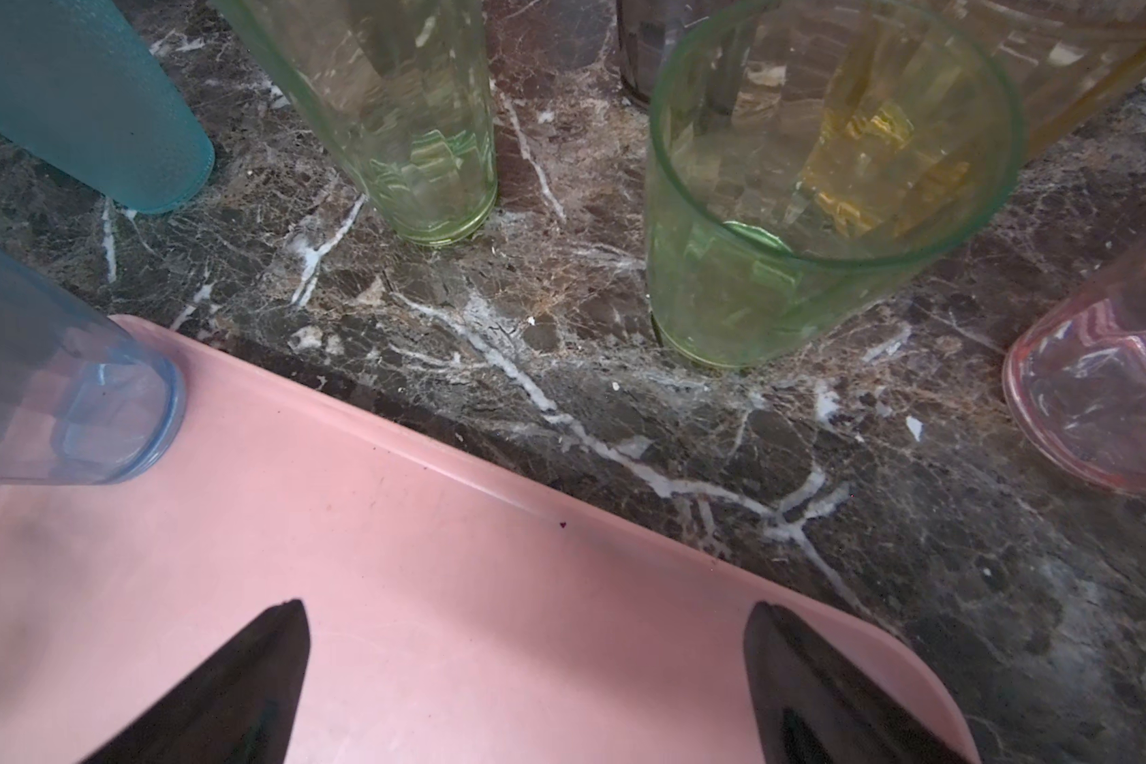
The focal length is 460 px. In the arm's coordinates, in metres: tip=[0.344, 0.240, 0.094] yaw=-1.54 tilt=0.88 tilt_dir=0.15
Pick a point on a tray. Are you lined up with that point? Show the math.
Tray: at (521, 632)
Spot straight below the gripper: (549, 608)
Gap right in the image ~ -0.010 m
Gap up in the image ~ -0.007 m
Image right, in the arm's axes = (cos(yaw), sin(yaw)) = (cos(-1.54), sin(-1.54)) = (0.031, -1.000)
Image up, in the arm's axes = (-sin(yaw), cos(yaw)) = (1.000, 0.031)
Move = gap right * image right + gap up * image up = -0.010 * (0.031, -1.000) + (-0.007) * (1.000, 0.031) = (-0.007, 0.010) m
Goal = tip + move = (0.344, 0.240) + (-0.007, 0.010) = (0.337, 0.250) m
Length of the move = sqrt((-0.007)**2 + 0.010**2) = 0.012 m
Lined up (within 0.02 m)? 0.012 < 0.02, so yes
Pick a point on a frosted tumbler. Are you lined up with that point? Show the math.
Frosted tumbler: at (17, 390)
Spot straight below the gripper: (549, 608)
Gap right in the image ~ -0.162 m
Gap up in the image ~ 0.063 m
Image right, in the arm's axes = (cos(yaw), sin(yaw)) = (cos(-1.54), sin(-1.54)) = (0.031, -1.000)
Image up, in the arm's axes = (-sin(yaw), cos(yaw)) = (1.000, 0.031)
Move = gap right * image right + gap up * image up = -0.162 * (0.031, -1.000) + 0.063 * (1.000, 0.031) = (0.058, 0.164) m
Goal = tip + move = (0.344, 0.240) + (0.058, 0.164) = (0.402, 0.404) m
Length of the move = sqrt(0.058**2 + 0.164**2) = 0.174 m
Lined up (within 0.02 m)? 0.174 >= 0.02, so no
